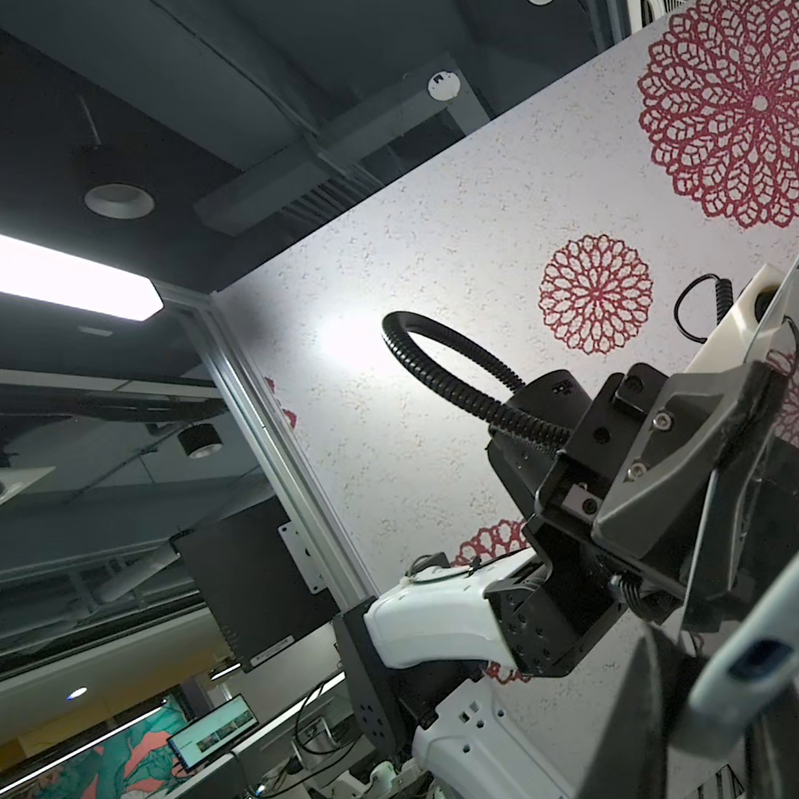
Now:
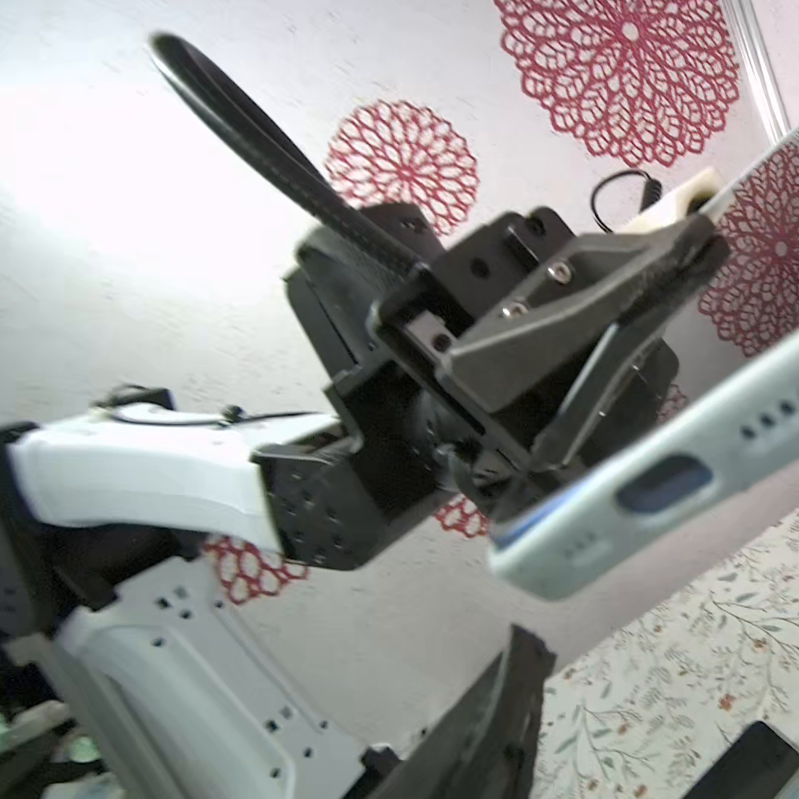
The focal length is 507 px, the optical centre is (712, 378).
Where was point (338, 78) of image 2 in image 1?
[539, 233]
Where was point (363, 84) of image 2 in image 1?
[556, 232]
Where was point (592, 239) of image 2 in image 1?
moved
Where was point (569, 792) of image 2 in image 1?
out of view
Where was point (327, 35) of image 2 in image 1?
[527, 203]
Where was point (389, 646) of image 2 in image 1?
hidden
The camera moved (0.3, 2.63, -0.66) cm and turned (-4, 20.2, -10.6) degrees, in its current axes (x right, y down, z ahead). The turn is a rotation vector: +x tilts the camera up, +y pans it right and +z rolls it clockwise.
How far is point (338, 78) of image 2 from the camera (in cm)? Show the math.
In image 1: (539, 233)
Lens distortion: small, but non-square pixels can throw off triangulation
Estimated depth ≈ 62.1 cm
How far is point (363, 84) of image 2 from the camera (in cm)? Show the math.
In image 1: (556, 232)
Lens distortion: small, but non-square pixels can throw off triangulation
Estimated depth ≈ 63.1 cm
